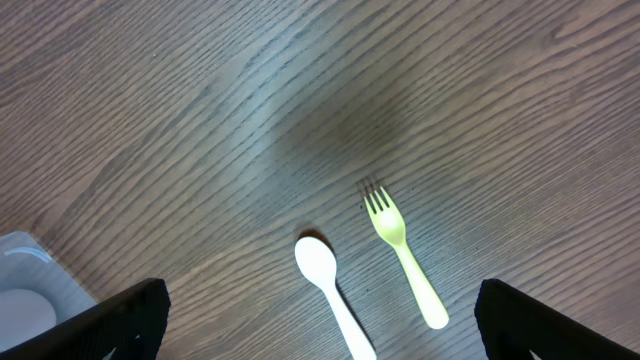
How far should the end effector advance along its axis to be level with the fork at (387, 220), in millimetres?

roughly 169 millimetres

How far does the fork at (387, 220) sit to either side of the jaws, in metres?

0.060 metres right

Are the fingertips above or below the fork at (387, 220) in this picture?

below

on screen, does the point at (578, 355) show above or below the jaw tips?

below

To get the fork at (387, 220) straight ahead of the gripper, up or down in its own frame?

down

